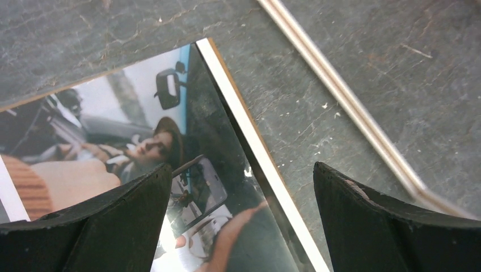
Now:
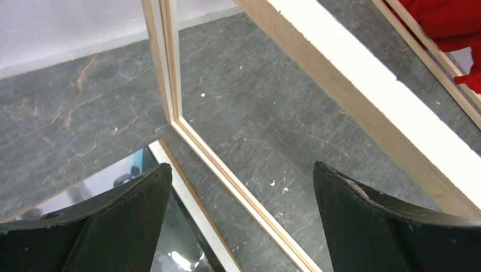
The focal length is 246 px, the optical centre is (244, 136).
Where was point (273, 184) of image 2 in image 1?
[325, 106]
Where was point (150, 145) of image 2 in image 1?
[198, 42]
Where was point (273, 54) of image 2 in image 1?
out of view
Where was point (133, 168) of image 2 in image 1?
[178, 63]
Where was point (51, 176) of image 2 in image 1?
[88, 58]
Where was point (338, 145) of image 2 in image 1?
[396, 78]
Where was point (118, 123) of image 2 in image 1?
[163, 14]
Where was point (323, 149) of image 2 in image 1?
[380, 80]
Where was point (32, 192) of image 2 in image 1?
[67, 72]
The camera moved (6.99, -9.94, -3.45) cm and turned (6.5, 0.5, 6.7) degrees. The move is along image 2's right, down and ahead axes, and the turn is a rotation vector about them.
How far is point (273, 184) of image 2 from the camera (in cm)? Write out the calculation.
Same point in image 1: (325, 106)
Lens distortion: small
With the camera's turn undone = (325, 106) rotated by (-6.5, -0.5, -6.7) degrees = (319, 125)
Parallax in y = 125 - 184 = -59 px
Pixels from centre = 125 - 136 = -11 px
Depth = (focal length * move down - pixels from centre * move ahead) / parallax = (246 * (-9.94) - (-11) * (-3.45)) / (-59) = (-2445.24 - 37.95) / (-59) = -2483.19 / (-59) = 42.1 cm
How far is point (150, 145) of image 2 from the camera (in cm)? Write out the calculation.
Same point in image 1: (198, 42)
Lens distortion: small
With the camera's turn undone = (198, 42) rotated by (-6.5, -0.5, -6.7) degrees = (189, 78)
Parallax in y = 78 - 145 = -67 px
Pixels from centre = 78 - 136 = -58 px
Depth = (focal length * move down - pixels from centre * move ahead) / parallax = (246 * (-9.94) - (-58) * (-3.45)) / (-67) = (-2445.24 - 200.1) / (-67) = -2645.34 / (-67) = 39.5 cm
